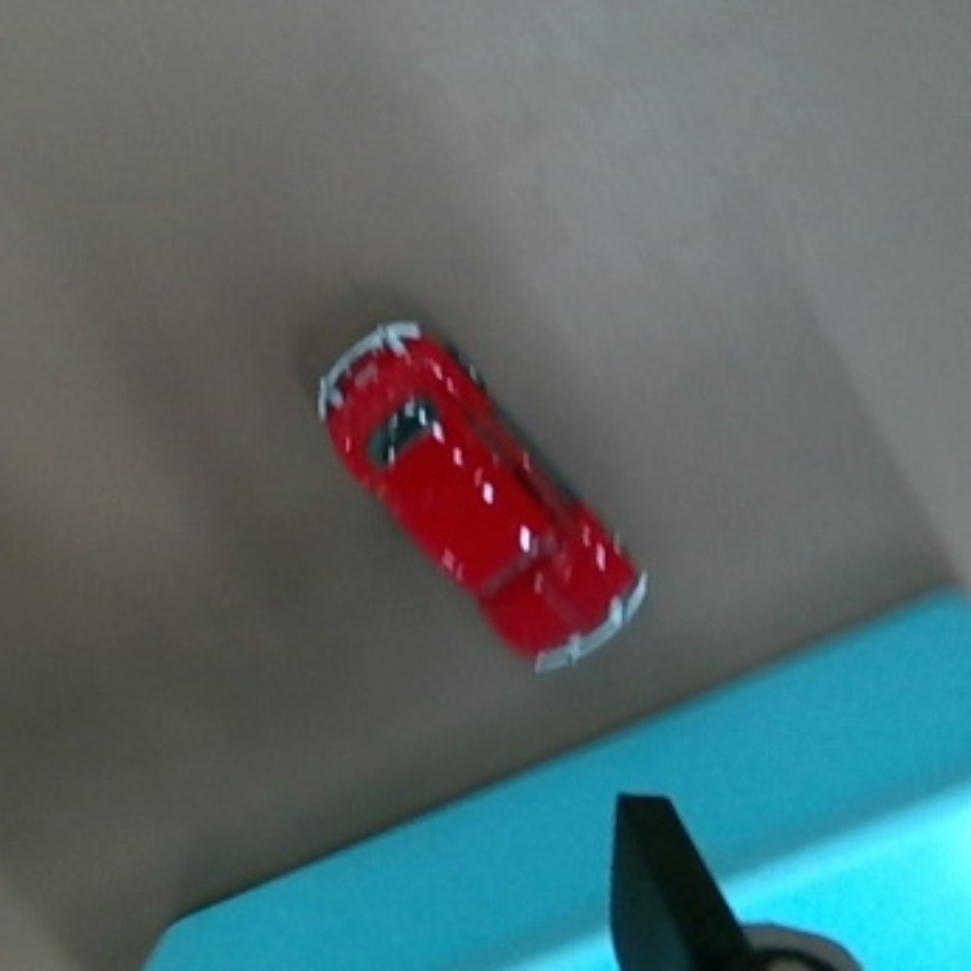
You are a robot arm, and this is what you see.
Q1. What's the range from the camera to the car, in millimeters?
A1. 304 mm.

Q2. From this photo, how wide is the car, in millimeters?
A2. 44 mm.

